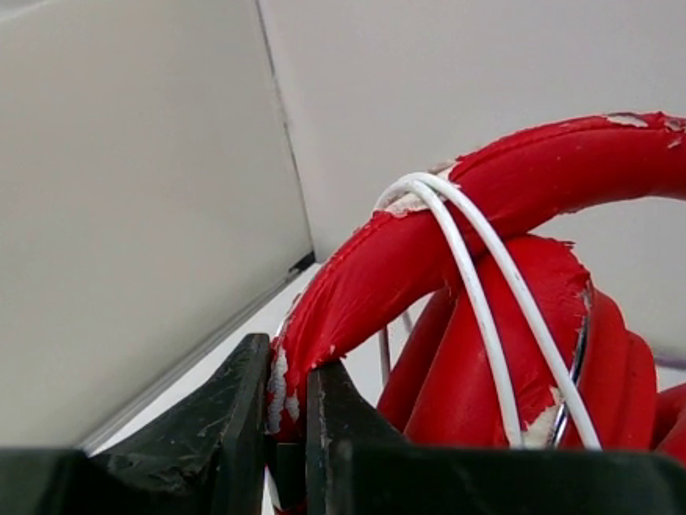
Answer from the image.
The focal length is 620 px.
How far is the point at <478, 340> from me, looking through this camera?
about 4.7 inches
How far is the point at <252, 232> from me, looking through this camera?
about 41.4 inches
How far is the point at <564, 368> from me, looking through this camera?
about 4.5 inches
